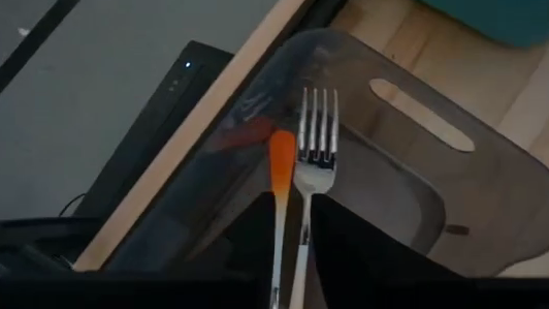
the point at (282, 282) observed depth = 198 mm
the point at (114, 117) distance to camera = 1121 mm
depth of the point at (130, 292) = 34 mm
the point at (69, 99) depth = 1141 mm
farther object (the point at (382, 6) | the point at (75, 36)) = The point at (75, 36)
